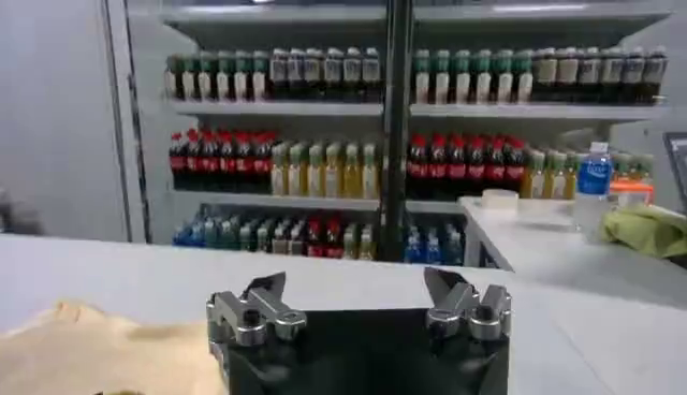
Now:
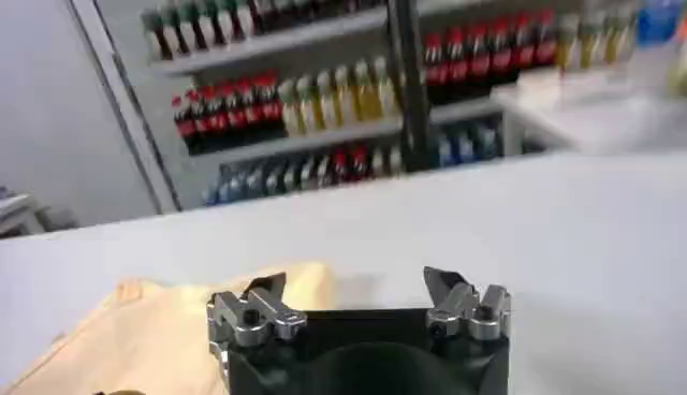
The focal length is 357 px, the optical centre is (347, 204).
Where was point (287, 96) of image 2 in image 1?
[279, 156]
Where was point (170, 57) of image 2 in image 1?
[182, 97]
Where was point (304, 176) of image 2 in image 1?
[277, 233]
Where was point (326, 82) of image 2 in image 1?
[318, 153]
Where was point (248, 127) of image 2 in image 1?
[236, 175]
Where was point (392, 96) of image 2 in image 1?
[374, 179]
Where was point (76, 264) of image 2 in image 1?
[25, 273]
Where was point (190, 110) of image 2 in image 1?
[187, 146]
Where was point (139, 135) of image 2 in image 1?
[131, 156]
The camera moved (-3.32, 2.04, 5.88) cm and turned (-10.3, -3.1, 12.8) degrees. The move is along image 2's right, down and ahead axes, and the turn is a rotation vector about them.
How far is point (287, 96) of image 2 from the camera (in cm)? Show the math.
In image 1: (279, 156)
Lens distortion: small
Without the rotation = (279, 156) rotated by (10.3, 3.1, -12.8) degrees = (280, 105)
Disparity in y = 105 - 96 = 9 px, too small to triangulate
Depth ~ 129.3 cm
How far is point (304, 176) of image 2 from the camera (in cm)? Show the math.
In image 1: (277, 233)
Lens distortion: small
Without the rotation = (277, 233) rotated by (10.3, 3.1, -12.8) degrees = (298, 182)
Disparity in x = 298 - 304 = -6 px, too small to triangulate
Depth ~ 138.4 cm
